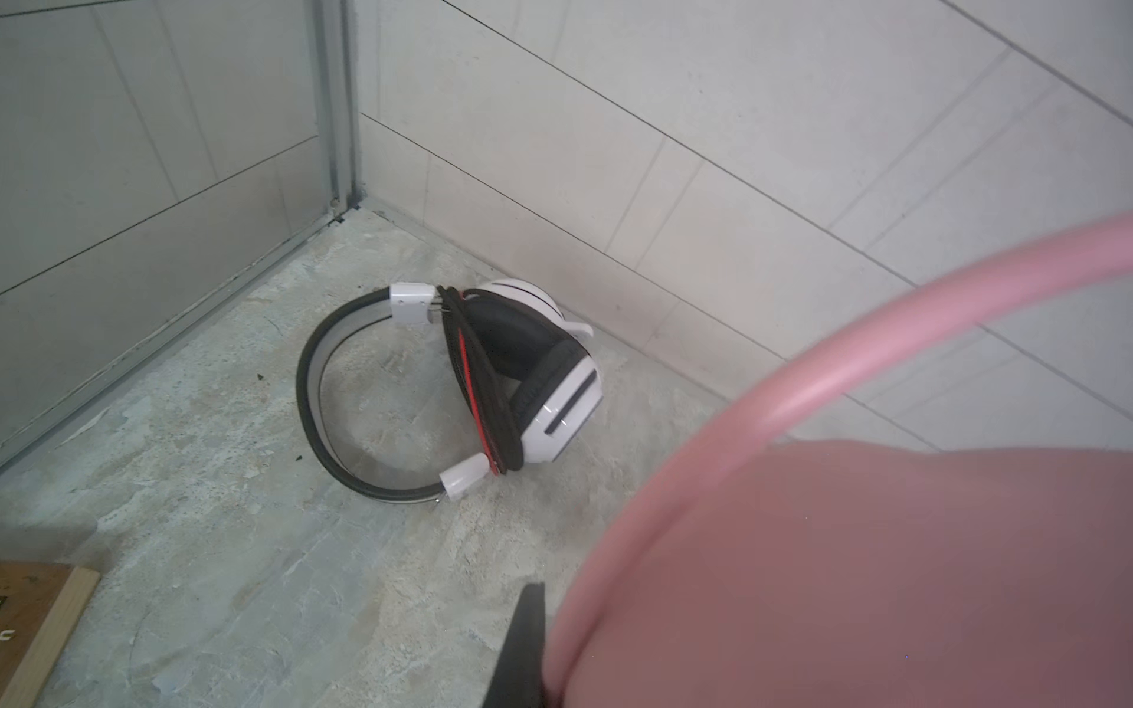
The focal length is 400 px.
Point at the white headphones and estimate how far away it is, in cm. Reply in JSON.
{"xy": [509, 333], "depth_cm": 30.6}
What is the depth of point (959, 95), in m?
0.266
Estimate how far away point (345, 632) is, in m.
0.252
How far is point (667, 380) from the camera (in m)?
0.467
